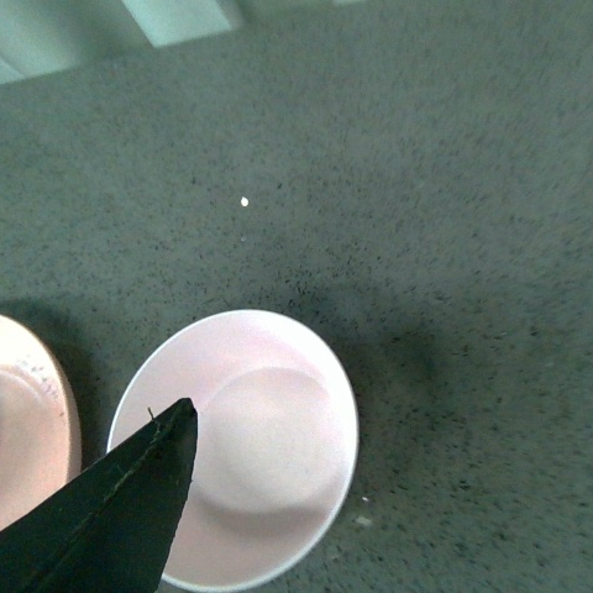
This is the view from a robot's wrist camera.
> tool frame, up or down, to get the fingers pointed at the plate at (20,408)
down
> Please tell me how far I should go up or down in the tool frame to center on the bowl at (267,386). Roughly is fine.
down by 0.10 m
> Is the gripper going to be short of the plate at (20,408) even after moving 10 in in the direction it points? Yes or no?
no
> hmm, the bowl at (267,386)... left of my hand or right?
left
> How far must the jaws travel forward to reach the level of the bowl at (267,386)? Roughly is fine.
roughly 0.13 m
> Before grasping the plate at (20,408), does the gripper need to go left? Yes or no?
yes
